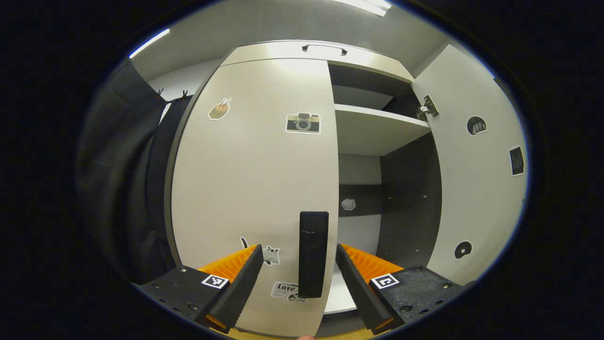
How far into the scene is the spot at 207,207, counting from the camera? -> About 7.2 inches
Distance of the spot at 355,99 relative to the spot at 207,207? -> About 19.2 inches
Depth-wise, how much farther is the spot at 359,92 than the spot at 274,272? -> About 7.3 inches
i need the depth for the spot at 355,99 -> About 15.6 inches
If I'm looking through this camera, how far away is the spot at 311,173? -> About 8.0 inches
